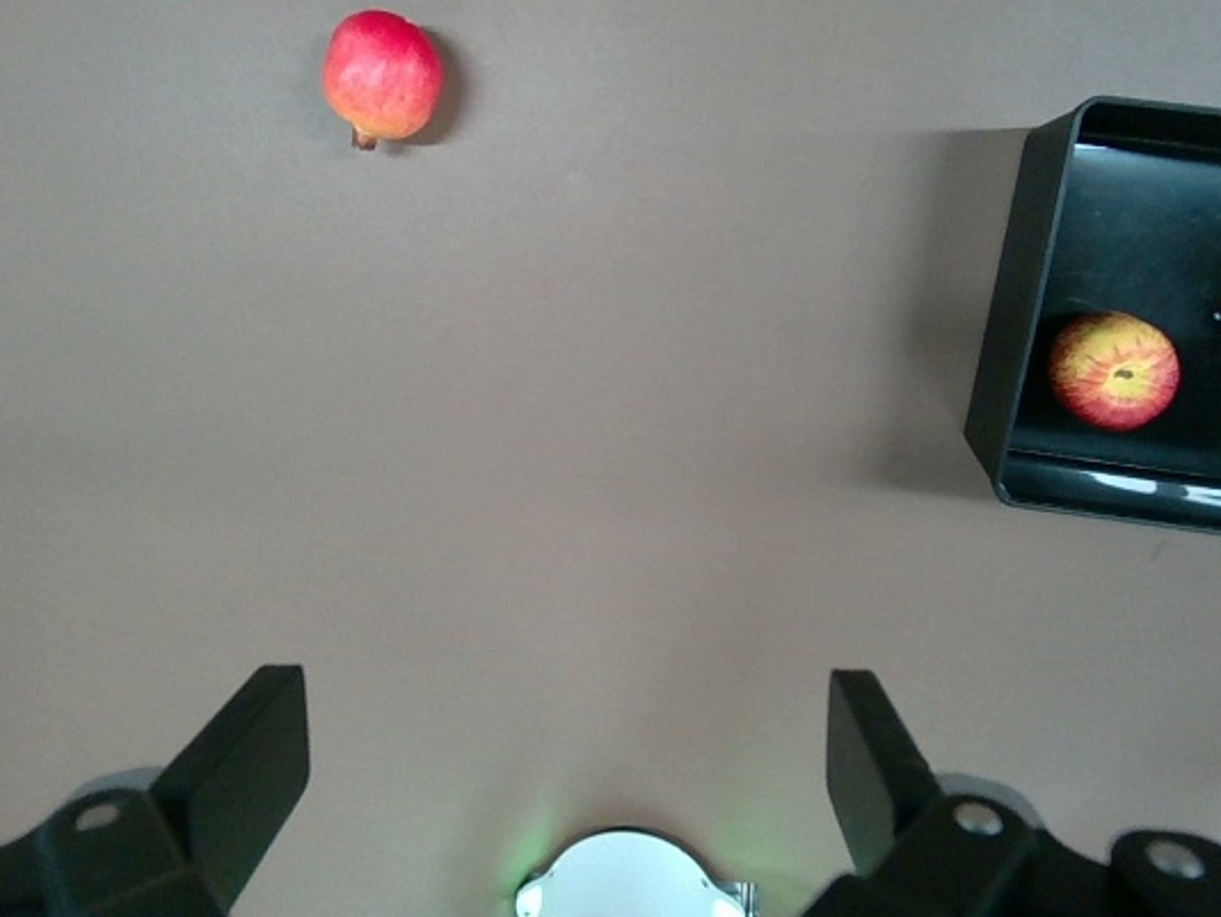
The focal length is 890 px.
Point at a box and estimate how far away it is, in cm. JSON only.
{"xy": [1142, 204], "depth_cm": 58.8}
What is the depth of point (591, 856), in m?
0.712
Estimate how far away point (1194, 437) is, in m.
0.616
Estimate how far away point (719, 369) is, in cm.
63.9
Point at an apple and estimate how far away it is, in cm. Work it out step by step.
Position in the image: (1110, 369)
Edge pixels: (1054, 341), (1172, 400)
Apparent size = √((1172 - 1054)² + (400 - 341)²) = 132 px
Real size ≈ 7.9 cm
Depth = focal length × real size / apparent size = 890 × 7.9 / 132 = 53.3 cm
